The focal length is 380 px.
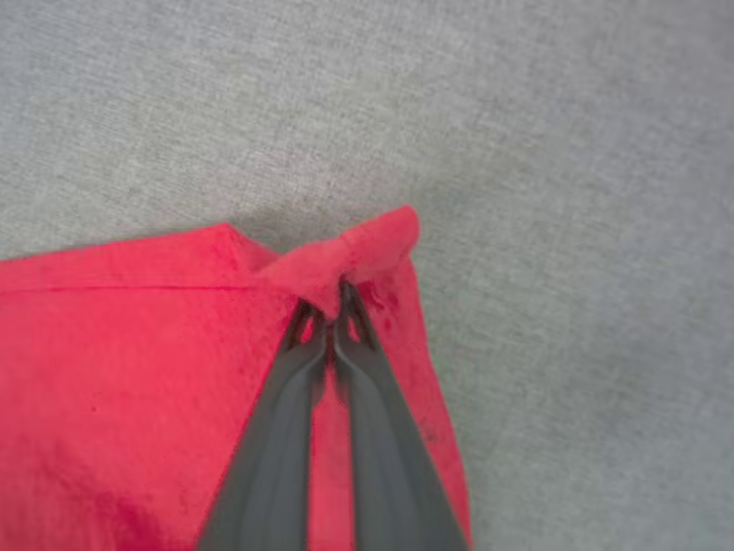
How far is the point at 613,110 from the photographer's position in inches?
5.43

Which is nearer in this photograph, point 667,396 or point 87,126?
point 87,126

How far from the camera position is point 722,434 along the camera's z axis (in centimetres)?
15.2

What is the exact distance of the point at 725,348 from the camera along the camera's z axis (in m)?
0.149

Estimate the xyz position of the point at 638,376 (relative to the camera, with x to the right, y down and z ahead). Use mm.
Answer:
(99, 37, 147)

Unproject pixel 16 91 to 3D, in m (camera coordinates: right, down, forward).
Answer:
(-0.130, -0.069, 0.120)

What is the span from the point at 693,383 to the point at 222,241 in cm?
18.1

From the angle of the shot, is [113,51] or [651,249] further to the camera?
[651,249]

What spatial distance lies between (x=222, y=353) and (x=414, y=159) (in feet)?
0.318

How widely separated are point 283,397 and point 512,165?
11.2 cm

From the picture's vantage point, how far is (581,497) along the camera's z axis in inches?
5.94

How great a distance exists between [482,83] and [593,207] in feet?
0.191

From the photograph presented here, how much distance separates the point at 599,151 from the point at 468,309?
0.071 meters

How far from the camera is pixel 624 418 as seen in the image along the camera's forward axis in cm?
14.8

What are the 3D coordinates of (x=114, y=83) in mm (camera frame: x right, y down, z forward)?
(-91, -70, 123)

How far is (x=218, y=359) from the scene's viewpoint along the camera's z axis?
0.132 m

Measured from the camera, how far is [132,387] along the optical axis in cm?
13.1

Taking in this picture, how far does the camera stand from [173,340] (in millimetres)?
131

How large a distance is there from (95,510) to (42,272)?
0.096 m

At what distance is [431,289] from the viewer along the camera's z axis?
13.7cm
